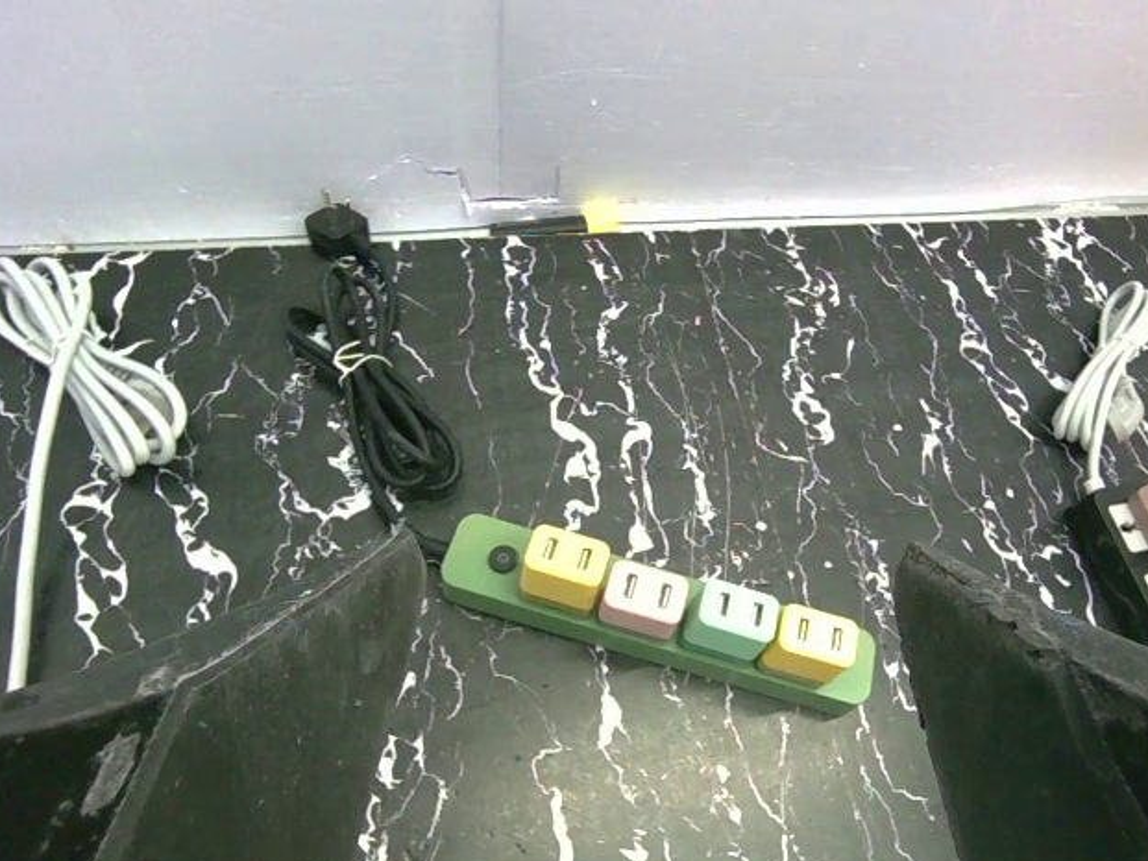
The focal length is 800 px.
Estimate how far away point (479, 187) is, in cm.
59.1
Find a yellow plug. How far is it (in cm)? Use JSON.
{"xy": [566, 562], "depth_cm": 39.8}
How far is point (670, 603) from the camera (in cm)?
39.8
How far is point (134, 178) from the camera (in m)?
0.518
